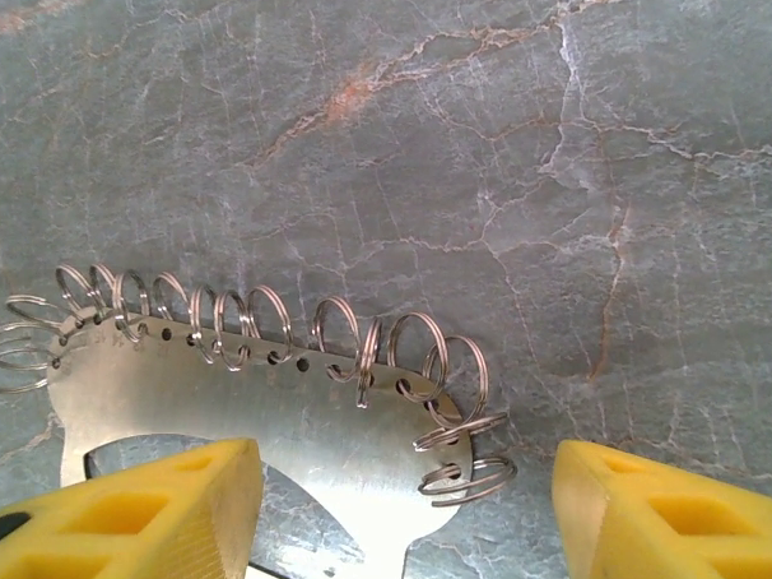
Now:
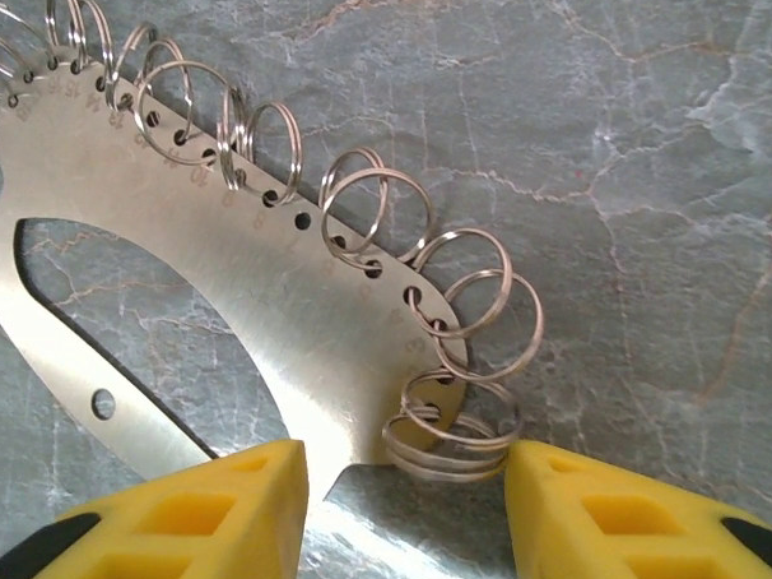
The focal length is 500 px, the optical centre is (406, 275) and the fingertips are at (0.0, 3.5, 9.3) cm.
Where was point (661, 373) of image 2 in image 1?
[560, 364]
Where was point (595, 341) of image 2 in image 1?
[508, 349]
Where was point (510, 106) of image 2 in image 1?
[415, 187]
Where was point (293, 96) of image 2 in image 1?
[259, 206]
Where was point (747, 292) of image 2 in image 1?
[606, 291]
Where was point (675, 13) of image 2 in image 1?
[515, 102]
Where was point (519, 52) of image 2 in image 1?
[414, 147]
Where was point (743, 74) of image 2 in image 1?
[569, 136]
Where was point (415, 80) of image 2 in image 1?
[345, 180]
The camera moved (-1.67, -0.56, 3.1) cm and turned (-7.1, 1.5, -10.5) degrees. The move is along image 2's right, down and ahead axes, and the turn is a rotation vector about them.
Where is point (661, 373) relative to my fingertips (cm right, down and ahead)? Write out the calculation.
Match in image 1: (560, 364)
Lens distortion: small
Corrected for the turn = (560, 364) rotated by (7.1, -1.5, 10.5) degrees = (531, 326)
Shift in x = 531 − 661 = -130 px
Pixels from centre = 531 − 406 = 125 px
Depth = (focal length × move right − pixels from centre × move ahead) ÷ shift = (500 × (-1.67) − 125 × 3.1) ÷ (-130) = (-835 − 387.5) ÷ (-130) = -1222.5 ÷ (-130) = 9.4 cm
Right of the camera = (x − centre x) × depth ÷ focal length = (661 − 406) × 9.4 ÷ 500 = 4.8 cm
Down from the camera = (y − centre y) × depth ÷ focal length = (373 − 275) × 9.4 ÷ 500 = 1.8 cm
From the fingertips = (right, down, depth) − fingertips = (4.8, 1.8, 9.4) − (0.0, 3.5, 9.3) = (4.8, -1.7, 0.1) cm
Between the fingers? maybe
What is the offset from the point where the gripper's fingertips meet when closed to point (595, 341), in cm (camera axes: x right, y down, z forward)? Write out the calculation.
Match in image 1: (508, 349)
Lens distortion: small
Corrected for the turn = (508, 349) rotated by (7.1, -1.5, 10.5) degrees = (484, 302)
Shift in x = 484 − 595 = -111 px
Pixels from centre = 484 − 406 = 78 px
Depth = (focal length × move right − pixels from centre × move ahead) ÷ shift = (500 × (-1.67) − 78 × 3.1) ÷ (-111) = (-835 − 241.8) ÷ (-111) = -1076.8 ÷ (-111) = 9.7 cm
Right of the camera = (x − centre x) × depth ÷ focal length = (595 − 406) × 9.7 ÷ 500 = 3.7 cm
Down from the camera = (y − centre y) × depth ÷ focal length = (341 − 275) × 9.7 ÷ 500 = 1.3 cm
From the fingertips = (right, down, depth) − fingertips = (3.7, 1.3, 9.7) − (0.0, 3.5, 9.3) = (3.7, -2.2, 0.4) cm
Between the fingers? no
